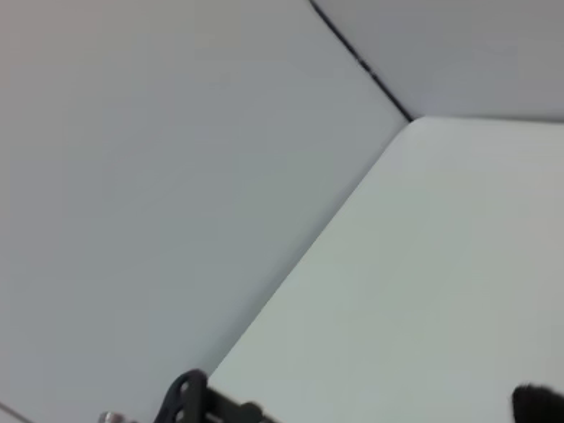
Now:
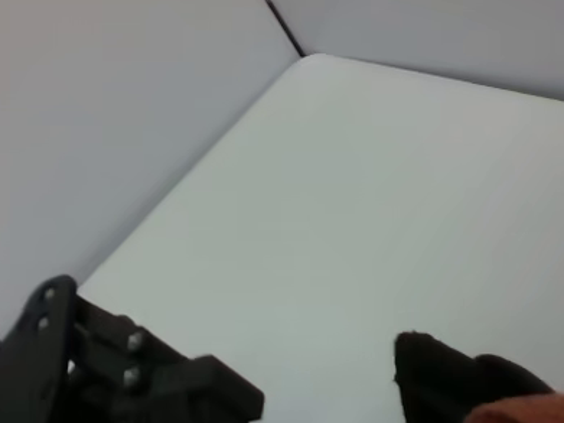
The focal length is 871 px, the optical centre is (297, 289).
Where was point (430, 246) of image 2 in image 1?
[553, 290]
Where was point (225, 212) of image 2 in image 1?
[349, 280]
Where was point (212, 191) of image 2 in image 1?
[335, 261]
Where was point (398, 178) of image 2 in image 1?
[514, 226]
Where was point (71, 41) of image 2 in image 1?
[191, 139]
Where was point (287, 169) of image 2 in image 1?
[404, 231]
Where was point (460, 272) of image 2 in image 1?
out of view
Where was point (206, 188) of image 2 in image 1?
[329, 259]
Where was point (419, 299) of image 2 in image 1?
[547, 345]
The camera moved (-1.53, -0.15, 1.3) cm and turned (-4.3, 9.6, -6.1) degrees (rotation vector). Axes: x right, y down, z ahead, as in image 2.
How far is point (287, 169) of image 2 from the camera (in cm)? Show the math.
In image 1: (404, 231)
Lens distortion: small
Corrected for the turn = (404, 231) rotated by (4.3, -9.6, 6.1) degrees = (267, 169)
Shift in x = 267 - 287 = -20 px
Pixels from centre = 267 - 297 = -30 px
Depth = (focal length * move right - pixels from centre * move ahead) / shift = (871 * (-1.53) - (-30) * 1.3) / (-20) = (-1332.63 - (-39)) / (-20) = -1293.63 / (-20) = 64.7 cm
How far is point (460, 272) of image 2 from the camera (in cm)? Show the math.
In image 1: out of view, so can't triangulate
Estimated depth ~ 49.1 cm
